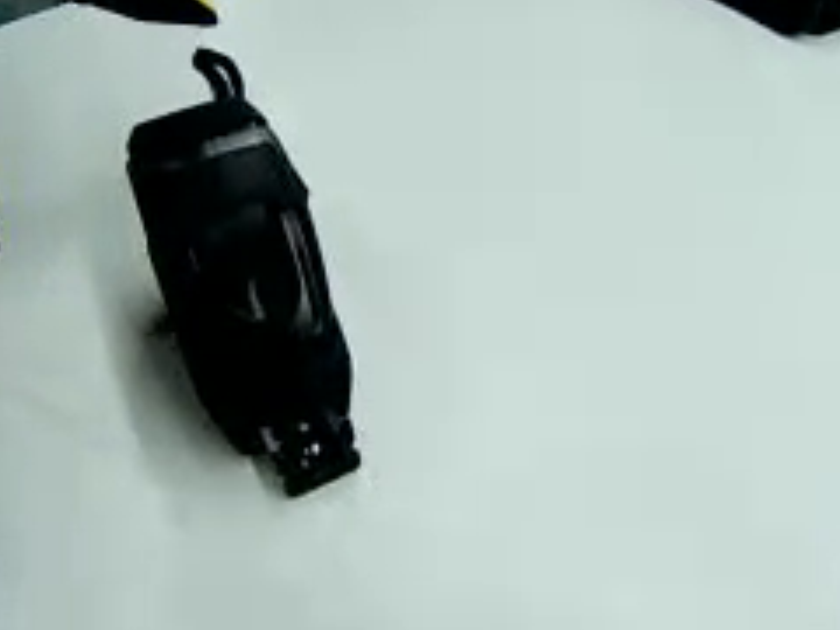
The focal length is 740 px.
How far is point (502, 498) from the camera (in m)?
0.199
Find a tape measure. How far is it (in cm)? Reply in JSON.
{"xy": [243, 274], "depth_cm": 18.5}
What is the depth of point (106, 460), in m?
0.211
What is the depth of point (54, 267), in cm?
28.1
